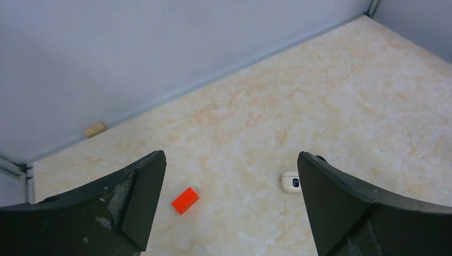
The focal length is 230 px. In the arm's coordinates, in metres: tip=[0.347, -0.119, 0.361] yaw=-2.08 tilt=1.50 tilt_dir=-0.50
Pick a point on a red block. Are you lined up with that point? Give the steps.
Red block: pixel (188, 197)
Where the gripper would land, going straight down: (247, 247)
Offset right in the picture ~ -0.112 m
Offset up in the picture ~ 0.088 m
Picture right, in the arm's axes = (cos(yaw), sin(yaw)) = (cos(-2.08), sin(-2.08)) = (-0.487, -0.873)
Picture up, in the arm's axes = (-sin(yaw), cos(yaw)) = (0.873, -0.487)
Move = offset right * picture right + offset up * picture up = -0.112 * (-0.487, -0.873) + 0.088 * (0.873, -0.487) = (0.131, 0.055) m
New position = tip + move = (0.347, -0.119) + (0.131, 0.055) = (0.478, -0.064) m
Length of the move = sqrt(0.131**2 + 0.055**2) = 0.142 m
Lined up (within 0.02 m)? 0.142 >= 0.02, so no
